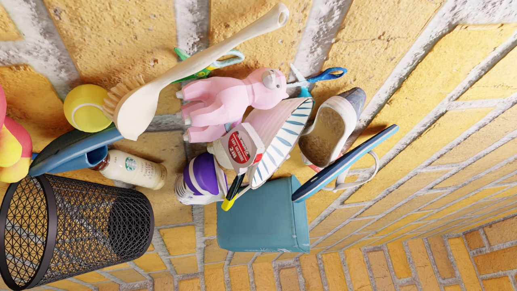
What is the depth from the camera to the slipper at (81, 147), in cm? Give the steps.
Edges: (28, 168), (117, 129)
Physical span across the view ≈ 15.0 cm
Span in the image = sqrt((117 - 28)^2 + (168 - 129)^2) = 97 px
Focal length ≈ 370 px
Depth = focal length * physical span / span in the image = 370 * 15.0 / 97 = 57.2 cm
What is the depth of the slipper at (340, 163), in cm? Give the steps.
Edges: (291, 196), (398, 129)
Physical span across the view ≈ 25.4 cm
Span in the image = sqrt((398 - 291)^2 + (196 - 129)^2) = 126 px
Depth = focal length * physical span / span in the image = 370 * 25.4 / 126 = 74.6 cm
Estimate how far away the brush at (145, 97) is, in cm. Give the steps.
Edges: (117, 129), (281, 2)
Physical span across the view ≈ 25.6 cm
Span in the image = sqrt((281 - 117)^2 + (129 - 2)^2) = 207 px
Depth = focal length * physical span / span in the image = 370 * 25.6 / 207 = 45.8 cm
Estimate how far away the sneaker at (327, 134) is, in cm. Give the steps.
Edges: (358, 87), (307, 165)
Physical span across the view ≈ 17.4 cm
Span in the image = sqrt((358 - 307)^2 + (165 - 87)^2) = 93 px
Depth = focal length * physical span / span in the image = 370 * 17.4 / 93 = 69.2 cm
